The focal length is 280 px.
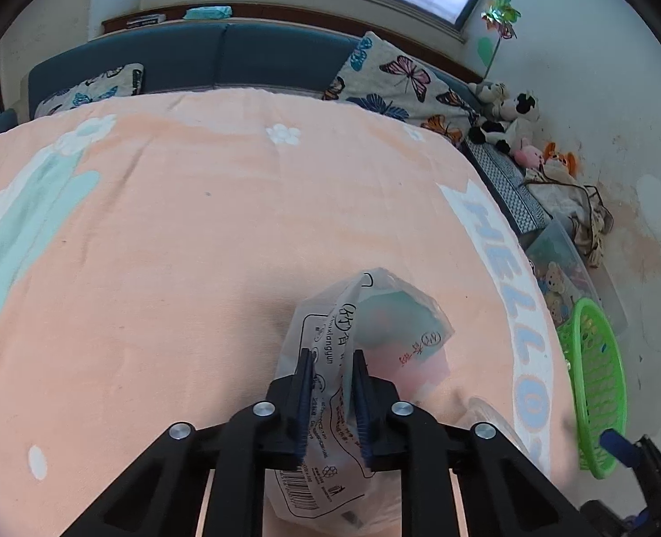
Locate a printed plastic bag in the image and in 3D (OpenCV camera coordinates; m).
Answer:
[330, 414], at (0.000, 0.059, 0.100)

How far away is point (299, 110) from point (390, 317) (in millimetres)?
302

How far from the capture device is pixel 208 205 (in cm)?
18.4

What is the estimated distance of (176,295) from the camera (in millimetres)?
141

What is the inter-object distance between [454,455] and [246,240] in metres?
0.165

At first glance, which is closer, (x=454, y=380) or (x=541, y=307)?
(x=454, y=380)

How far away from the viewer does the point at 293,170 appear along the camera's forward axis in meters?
0.232

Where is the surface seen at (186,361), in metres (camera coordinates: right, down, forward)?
(-0.075, 0.047, 0.123)

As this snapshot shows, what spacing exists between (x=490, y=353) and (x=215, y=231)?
0.225m

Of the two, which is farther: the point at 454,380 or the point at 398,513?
the point at 454,380

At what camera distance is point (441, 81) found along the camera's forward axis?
855 mm

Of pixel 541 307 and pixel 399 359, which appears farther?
pixel 541 307

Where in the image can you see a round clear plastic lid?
(493, 420)

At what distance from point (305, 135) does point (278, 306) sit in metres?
0.206

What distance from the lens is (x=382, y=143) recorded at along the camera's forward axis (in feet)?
1.033

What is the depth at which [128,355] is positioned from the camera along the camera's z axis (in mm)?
113

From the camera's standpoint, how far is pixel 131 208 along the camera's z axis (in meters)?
0.163

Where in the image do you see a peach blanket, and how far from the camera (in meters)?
[174,253], 0.155 meters

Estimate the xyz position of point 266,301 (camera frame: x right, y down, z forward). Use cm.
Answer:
(-3.7, 1.9, 15.7)

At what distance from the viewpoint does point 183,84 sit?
2.530 feet
